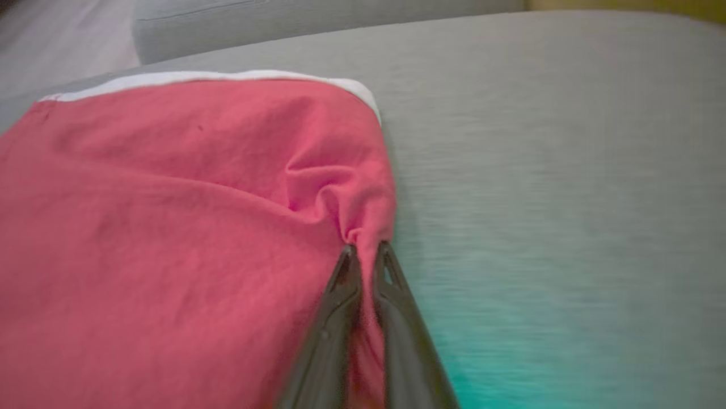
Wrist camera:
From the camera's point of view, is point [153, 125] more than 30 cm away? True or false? False
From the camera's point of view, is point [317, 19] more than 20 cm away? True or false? True
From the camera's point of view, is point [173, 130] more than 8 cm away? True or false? True
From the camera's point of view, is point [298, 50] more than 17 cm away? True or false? True
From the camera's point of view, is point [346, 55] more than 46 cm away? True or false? False
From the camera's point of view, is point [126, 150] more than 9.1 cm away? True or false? True
